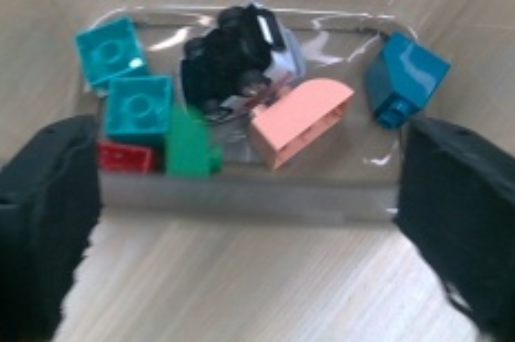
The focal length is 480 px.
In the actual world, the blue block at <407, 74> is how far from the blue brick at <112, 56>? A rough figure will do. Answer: 15 cm.
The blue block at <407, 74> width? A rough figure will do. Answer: 3 cm.
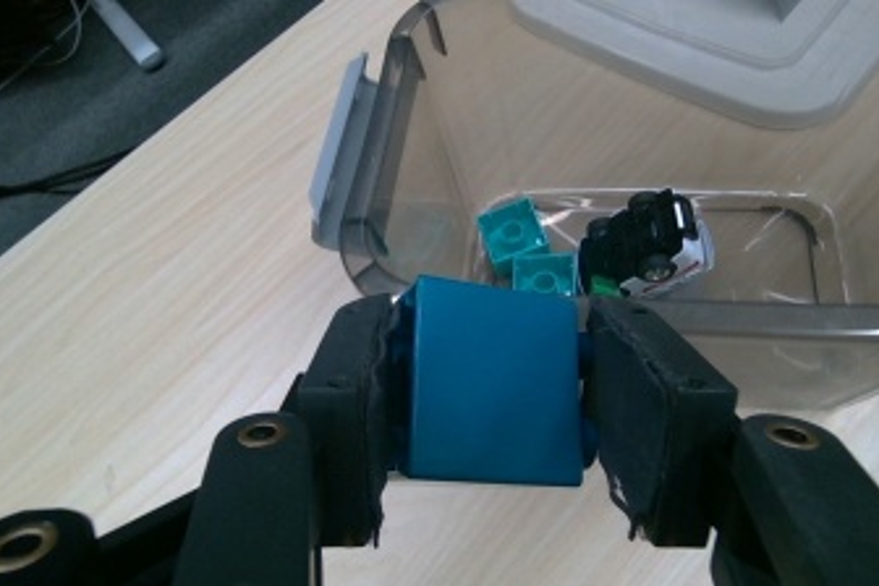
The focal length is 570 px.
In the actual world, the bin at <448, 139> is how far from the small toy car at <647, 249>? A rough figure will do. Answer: 11 cm.
